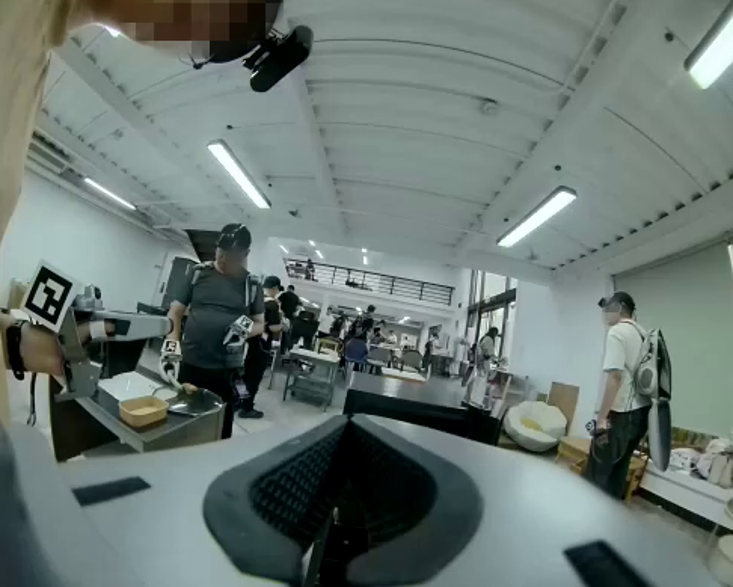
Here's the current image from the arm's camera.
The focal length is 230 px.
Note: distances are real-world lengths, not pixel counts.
The Euclidean distance from pixel 358,243 to pixel 317,103 measures 2.60 meters.
Pixel 436,202 and pixel 561,305 sit about 2.80 meters from each other.
Seen from the camera, pixel 317,103 lies at a depth of 1.57 meters.
